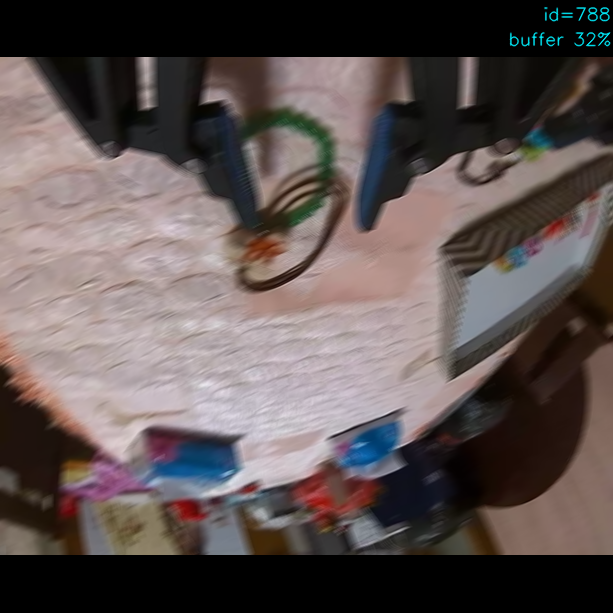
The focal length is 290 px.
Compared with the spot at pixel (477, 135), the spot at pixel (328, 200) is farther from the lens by 4 inches.
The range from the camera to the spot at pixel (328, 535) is 58 inches.
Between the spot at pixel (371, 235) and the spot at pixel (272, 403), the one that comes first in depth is the spot at pixel (371, 235).
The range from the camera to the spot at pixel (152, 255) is 6 inches.
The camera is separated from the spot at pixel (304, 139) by 5 inches.
